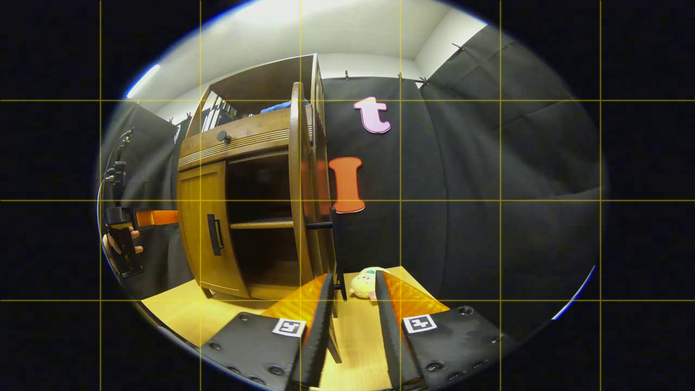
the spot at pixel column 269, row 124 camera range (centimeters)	43.4
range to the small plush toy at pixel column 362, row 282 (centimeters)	61.7
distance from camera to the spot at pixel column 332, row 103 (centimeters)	90.8
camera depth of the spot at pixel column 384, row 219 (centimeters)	92.8
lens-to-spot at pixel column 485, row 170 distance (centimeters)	62.1
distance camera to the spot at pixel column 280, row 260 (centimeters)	79.2
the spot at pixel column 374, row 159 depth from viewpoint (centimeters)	92.3
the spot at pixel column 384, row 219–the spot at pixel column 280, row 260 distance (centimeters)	60.4
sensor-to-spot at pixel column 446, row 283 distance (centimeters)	80.7
